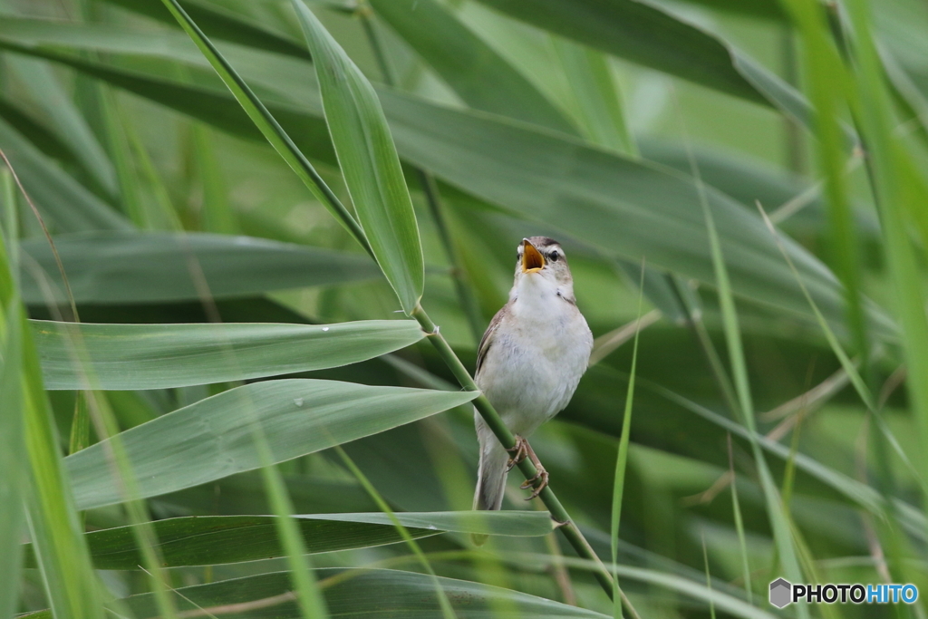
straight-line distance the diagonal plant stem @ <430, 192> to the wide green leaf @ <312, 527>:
209 mm
